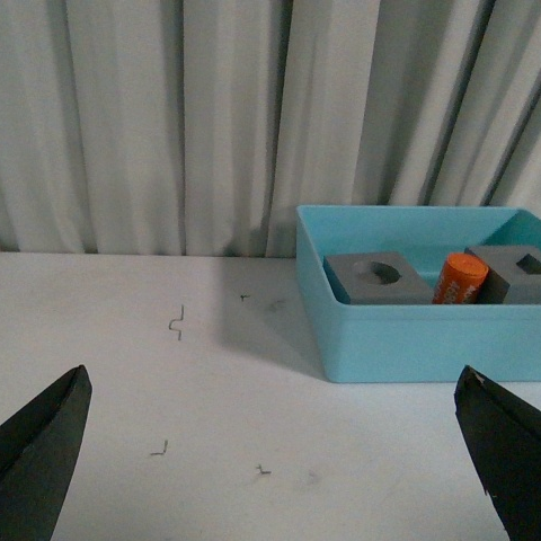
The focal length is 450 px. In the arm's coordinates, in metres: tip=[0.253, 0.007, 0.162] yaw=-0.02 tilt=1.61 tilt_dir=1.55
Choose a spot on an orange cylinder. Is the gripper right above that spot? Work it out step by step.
Orange cylinder: pixel (464, 271)
Where the gripper would land: below the picture
Gap right in the picture ≈ 0.255 m
Gap up in the picture ≈ 0.340 m
Picture right, in the arm's axes = (cos(yaw), sin(yaw)) = (cos(-0.02), sin(-0.02)) = (1.000, -0.020)
Picture up, in the arm's axes = (-sin(yaw), cos(yaw)) = (0.020, 1.000)
Move = gap right × picture right + gap up × picture up = 0.255 × (1.000, -0.020) + 0.340 × (0.020, 1.000) = (0.262, 0.335) m
New position = tip + move = (0.253, 0.007) + (0.262, 0.335) = (0.515, 0.342) m
Length of the move = √(0.262² + 0.335²) = 0.425 m
Lined up (within 0.02 m)? 0.425 ≥ 0.02, so no
